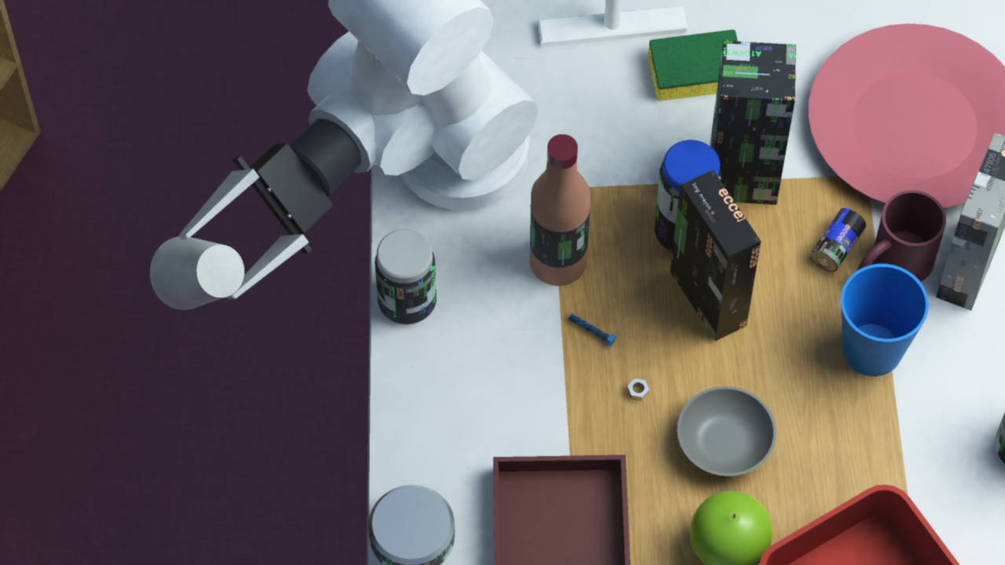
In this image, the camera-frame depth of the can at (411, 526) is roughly 274 cm.
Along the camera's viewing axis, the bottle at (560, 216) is 278 cm out.
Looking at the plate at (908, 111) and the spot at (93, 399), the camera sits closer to the plate at (908, 111).
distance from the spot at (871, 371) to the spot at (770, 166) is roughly 24 cm
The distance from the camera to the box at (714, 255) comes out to 275 cm.
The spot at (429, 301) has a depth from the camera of 286 cm.
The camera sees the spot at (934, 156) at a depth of 298 cm.
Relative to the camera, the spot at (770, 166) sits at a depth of 288 cm.
